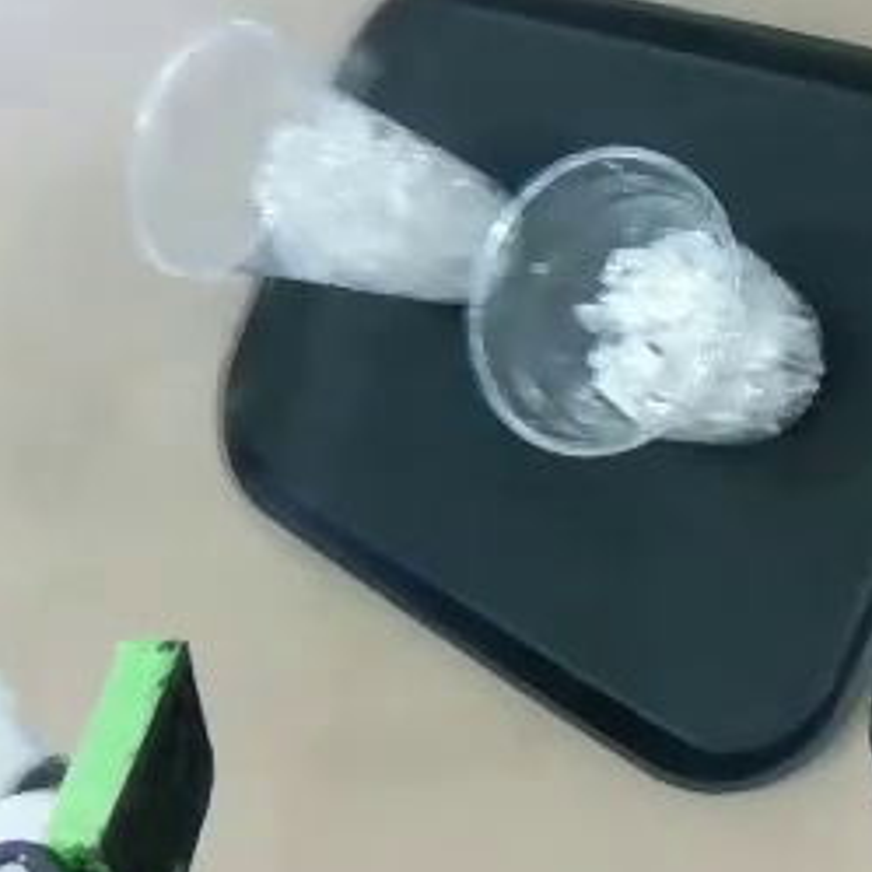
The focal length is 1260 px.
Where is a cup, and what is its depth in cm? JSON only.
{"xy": [267, 176], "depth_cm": 43.4}
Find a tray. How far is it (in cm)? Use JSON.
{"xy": [688, 597], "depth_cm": 43.4}
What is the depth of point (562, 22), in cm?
53.1
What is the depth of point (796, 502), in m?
0.417
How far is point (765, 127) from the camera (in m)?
0.458
